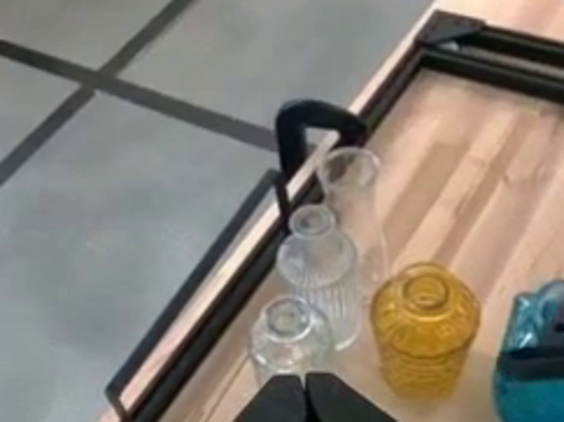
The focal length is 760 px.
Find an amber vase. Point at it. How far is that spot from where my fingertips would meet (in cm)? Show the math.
Where the fingertips would meet: pixel (310, 411), depth ≈ 11.0 cm
Amber vase: pixel (425, 327), depth ≈ 48.8 cm
Forward = object depth - fingertip depth = 48.8 - 11.0 = 37.8 cm
Right of the fingertips ≈ 11.0 cm
Down from the fingertips ≈ 1.2 cm
Straight-line distance = sqrt(forward^2 + right^2 + down^2) = sqrt(37.8^2 + 11.0^2 + 1.2^2) = 39.4 cm
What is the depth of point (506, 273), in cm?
66.5
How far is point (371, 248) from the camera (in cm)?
65.3
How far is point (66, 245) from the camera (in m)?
1.953
